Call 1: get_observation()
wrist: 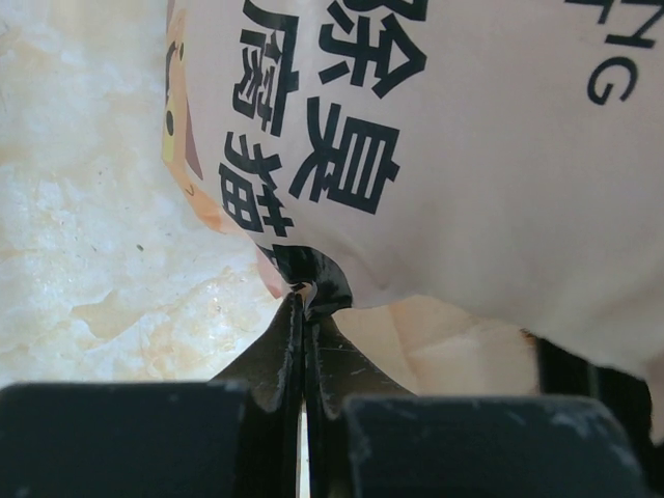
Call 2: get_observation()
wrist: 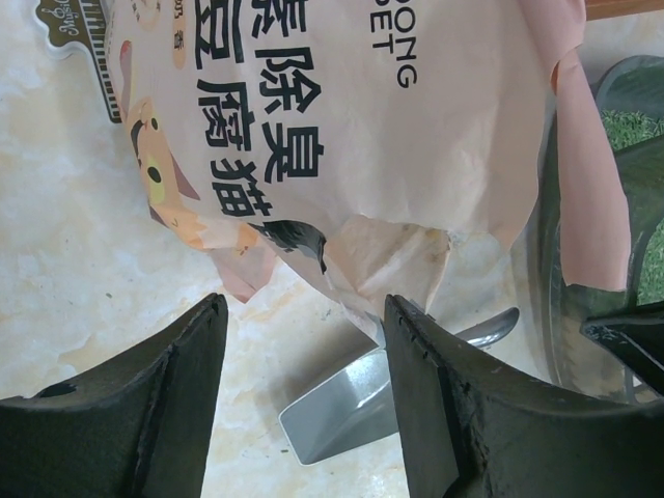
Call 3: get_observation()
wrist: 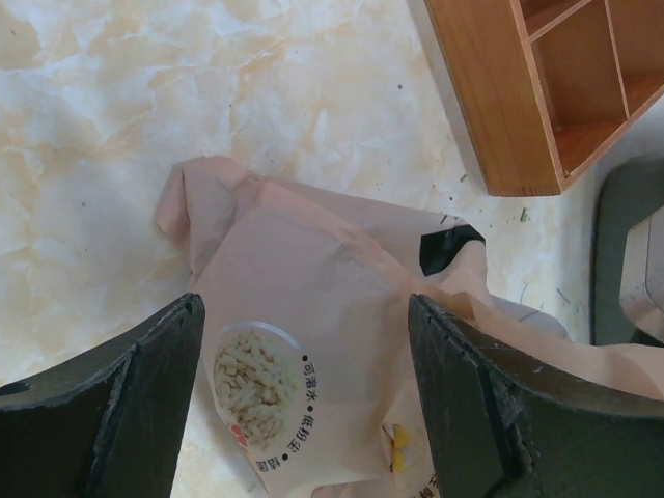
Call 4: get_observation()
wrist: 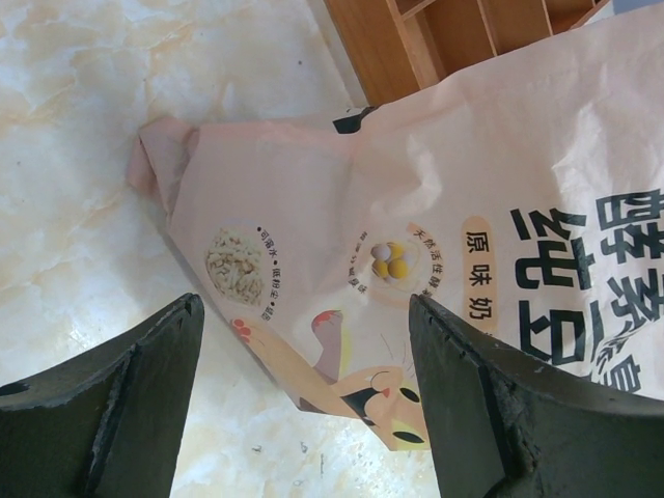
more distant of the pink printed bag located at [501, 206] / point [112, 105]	point [112, 105]
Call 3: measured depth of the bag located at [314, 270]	6.6 inches
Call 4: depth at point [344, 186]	7.1 inches
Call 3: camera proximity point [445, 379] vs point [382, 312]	point [445, 379]
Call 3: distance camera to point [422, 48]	10.2 inches
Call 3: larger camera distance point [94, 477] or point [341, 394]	point [341, 394]
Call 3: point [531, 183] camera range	10.8 inches
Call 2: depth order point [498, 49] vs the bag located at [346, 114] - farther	the bag located at [346, 114]
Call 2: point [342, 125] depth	6.3 inches
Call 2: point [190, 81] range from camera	7.0 inches
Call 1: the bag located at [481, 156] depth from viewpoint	3.8 inches
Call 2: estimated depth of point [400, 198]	6.4 inches
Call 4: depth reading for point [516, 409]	3.0 inches
